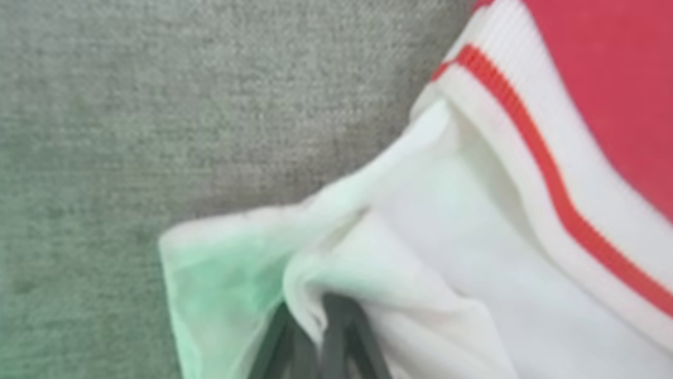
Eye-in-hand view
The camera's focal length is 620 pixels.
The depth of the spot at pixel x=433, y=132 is 9.3 cm.
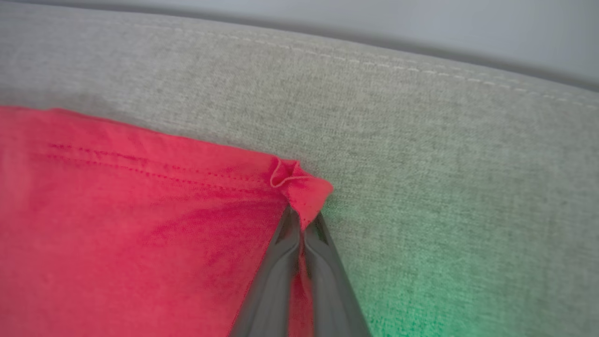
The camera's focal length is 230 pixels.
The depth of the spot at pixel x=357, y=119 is 11.6 cm.
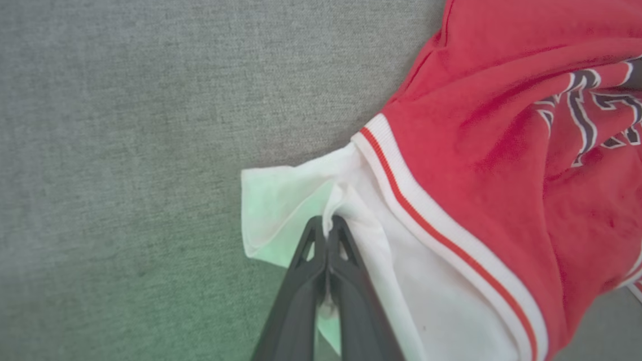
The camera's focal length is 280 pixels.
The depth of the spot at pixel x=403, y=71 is 13.2 cm.
